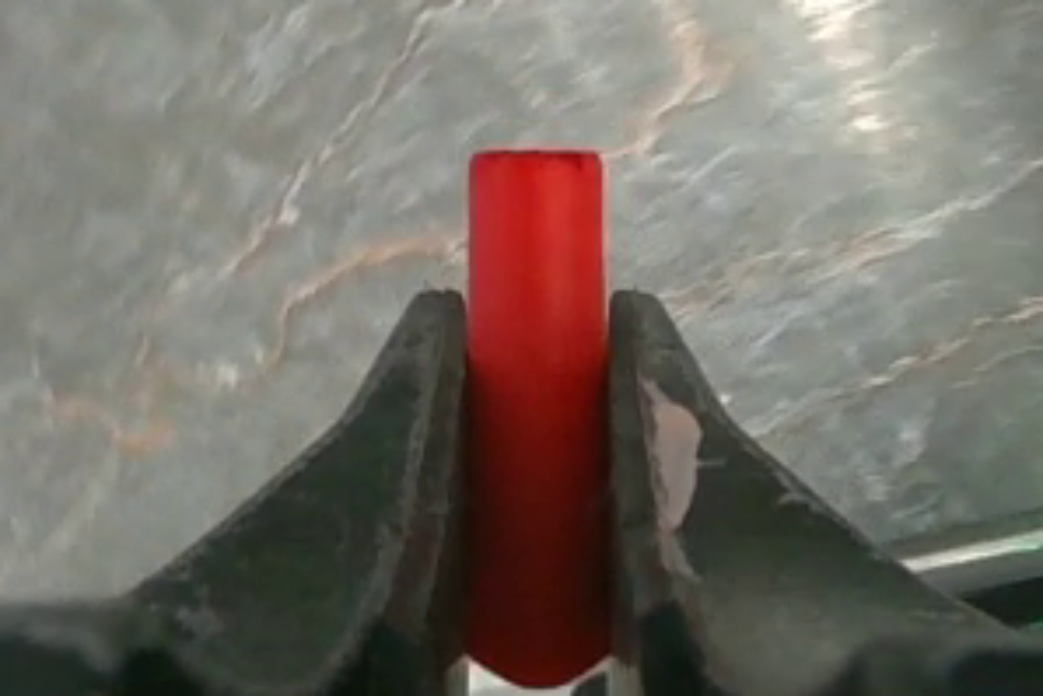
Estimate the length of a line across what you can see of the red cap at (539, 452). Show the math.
Physical size ≈ 4.2 cm
Opposite edges: (539, 148), (539, 687)
Size in the image = 687 − 148 = 539 px
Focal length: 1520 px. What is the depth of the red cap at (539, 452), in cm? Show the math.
Distance = focal length × physical size / size in the image = 1520 × 4.2 / 539 = 11.8 cm
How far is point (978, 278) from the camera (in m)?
0.259
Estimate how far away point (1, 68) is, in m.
0.273
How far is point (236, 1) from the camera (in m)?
0.259
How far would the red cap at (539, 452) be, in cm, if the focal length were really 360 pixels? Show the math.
Distance = focal length × physical size / size in the image = 360 × 4.2 / 539 = 2.8 cm
